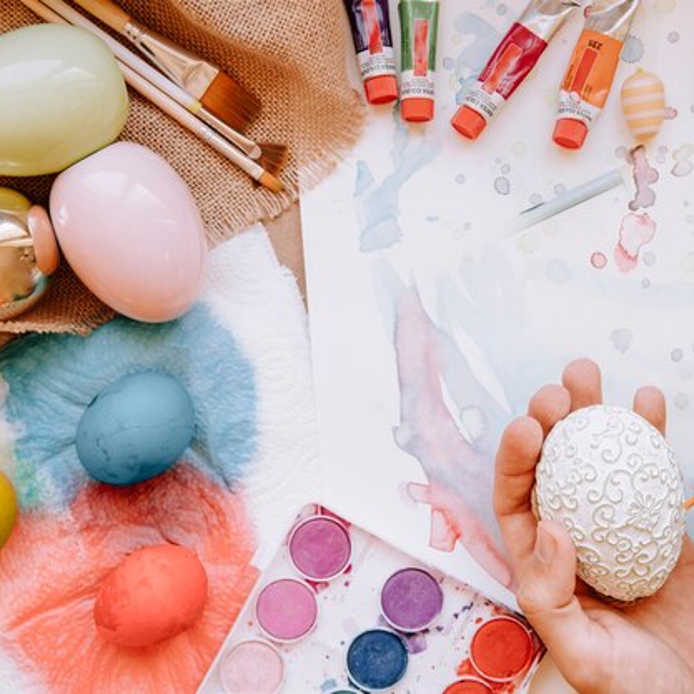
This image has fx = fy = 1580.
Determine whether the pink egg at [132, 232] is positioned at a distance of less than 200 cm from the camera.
Yes.
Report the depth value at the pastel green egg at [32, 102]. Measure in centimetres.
67.4 cm.
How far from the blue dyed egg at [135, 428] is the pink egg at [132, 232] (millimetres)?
85 mm.
